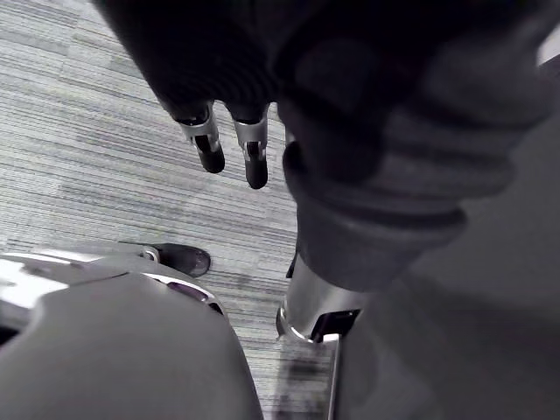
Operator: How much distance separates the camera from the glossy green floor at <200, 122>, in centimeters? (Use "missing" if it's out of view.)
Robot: missing
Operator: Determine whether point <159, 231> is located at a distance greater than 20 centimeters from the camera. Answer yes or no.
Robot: Yes
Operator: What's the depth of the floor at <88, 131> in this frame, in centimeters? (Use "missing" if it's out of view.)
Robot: 51.5
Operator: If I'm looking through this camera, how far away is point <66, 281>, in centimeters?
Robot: 11.1
